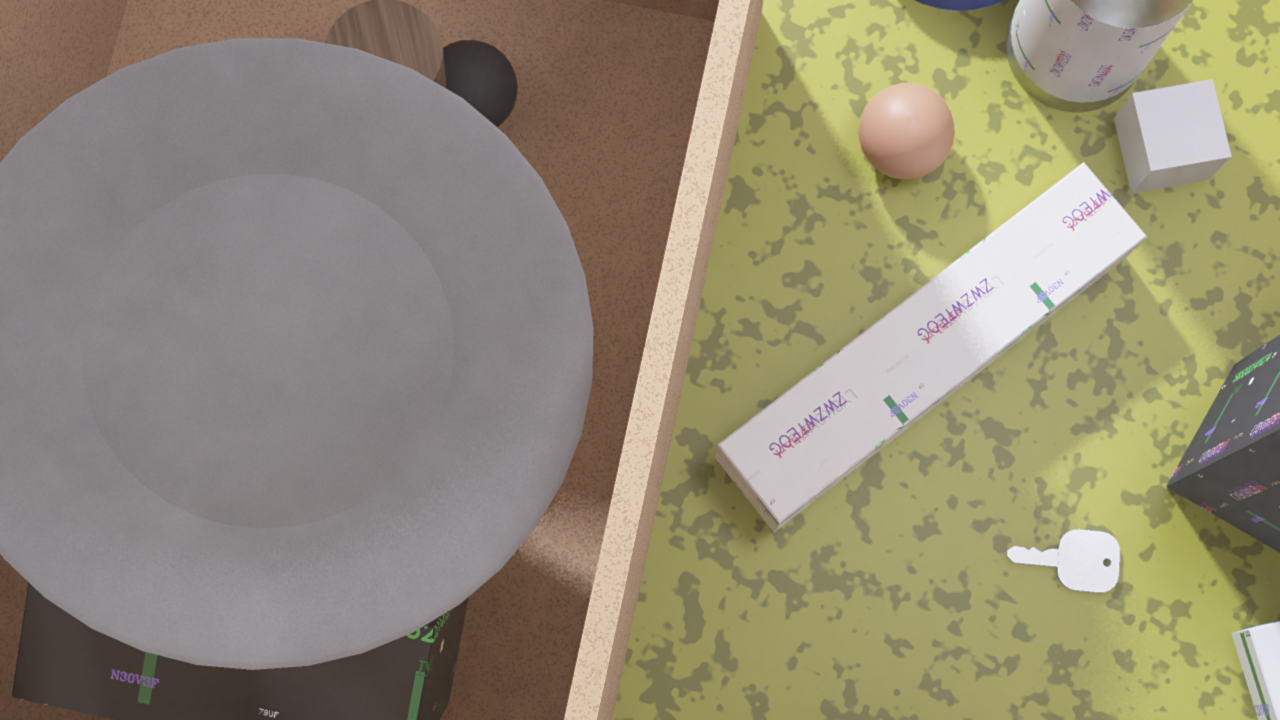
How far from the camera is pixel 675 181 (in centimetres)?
90.0

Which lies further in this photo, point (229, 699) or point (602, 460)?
point (602, 460)

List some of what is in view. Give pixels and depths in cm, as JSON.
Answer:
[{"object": "plate", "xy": [278, 353], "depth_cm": 69.2}, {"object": "box", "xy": [928, 347], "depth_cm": 84.8}]

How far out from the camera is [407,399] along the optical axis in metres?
0.707

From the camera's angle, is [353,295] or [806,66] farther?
[806,66]

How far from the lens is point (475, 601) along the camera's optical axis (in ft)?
2.836

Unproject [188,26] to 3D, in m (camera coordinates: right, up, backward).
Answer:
(-0.209, 0.155, -0.916)

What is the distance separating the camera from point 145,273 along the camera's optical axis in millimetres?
673

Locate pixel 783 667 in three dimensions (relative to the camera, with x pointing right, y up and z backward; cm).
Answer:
(6.3, -13.4, -86.1)

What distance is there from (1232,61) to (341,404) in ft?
1.512

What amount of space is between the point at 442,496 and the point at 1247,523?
0.363 metres

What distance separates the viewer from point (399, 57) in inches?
32.92

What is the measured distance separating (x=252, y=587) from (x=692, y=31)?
353 mm

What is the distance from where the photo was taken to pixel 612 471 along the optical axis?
0.875m

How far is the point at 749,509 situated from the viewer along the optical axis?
87.4cm

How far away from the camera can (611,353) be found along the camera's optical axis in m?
0.885

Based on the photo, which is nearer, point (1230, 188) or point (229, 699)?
point (229, 699)

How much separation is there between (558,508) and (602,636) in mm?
229
